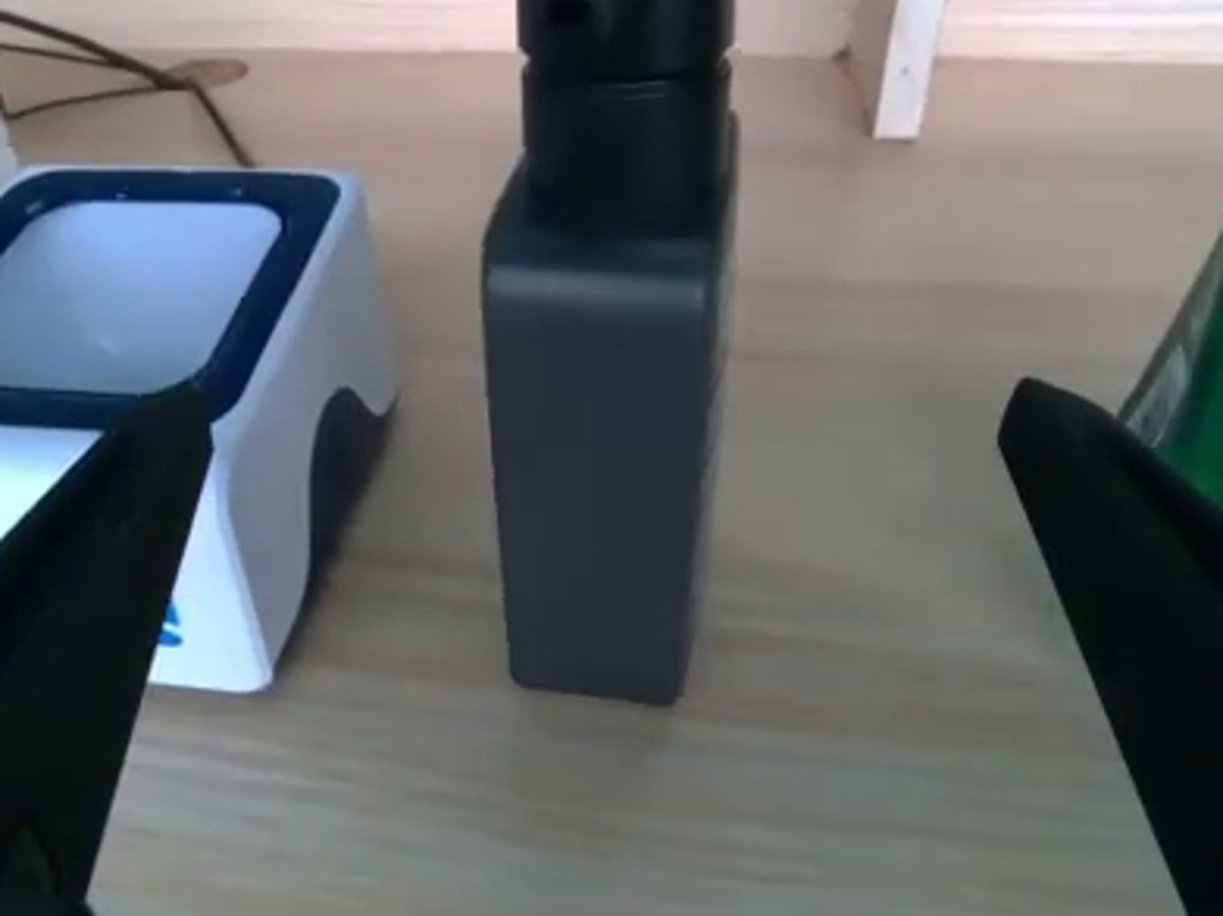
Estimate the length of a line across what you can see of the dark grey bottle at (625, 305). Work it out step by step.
Real size ≈ 3.4 cm
Opposite edges: (482, 294), (722, 313)
Size in pixels = √((722 − 482)² + (313 − 294)²) = 241 px
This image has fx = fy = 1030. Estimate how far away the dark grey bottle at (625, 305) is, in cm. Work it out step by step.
Distance from the camera = focal length × real size ÷ size in pixels = 1030 × 3.4 ÷ 241 = 14.5 cm
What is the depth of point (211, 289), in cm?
22.7
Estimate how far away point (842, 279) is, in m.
0.329
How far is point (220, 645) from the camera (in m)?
0.195
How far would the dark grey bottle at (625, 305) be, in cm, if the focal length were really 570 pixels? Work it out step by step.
Distance from the camera = focal length × real size ÷ size in pixels = 570 × 3.4 ÷ 241 = 8.0 cm
